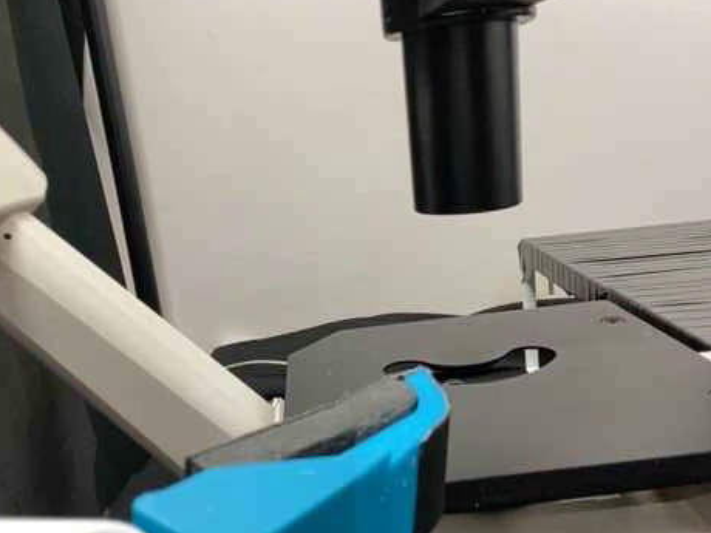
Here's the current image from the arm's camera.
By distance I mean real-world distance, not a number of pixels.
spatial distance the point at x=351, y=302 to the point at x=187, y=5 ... 0.542 m
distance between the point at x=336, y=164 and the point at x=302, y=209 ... 0.093 m
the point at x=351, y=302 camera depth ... 1.201 m
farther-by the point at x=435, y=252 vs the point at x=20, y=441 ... 0.166 m
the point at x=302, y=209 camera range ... 1.166 m
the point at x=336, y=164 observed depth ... 1.151 m
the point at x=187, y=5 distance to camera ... 1.102 m
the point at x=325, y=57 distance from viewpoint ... 1.118 m
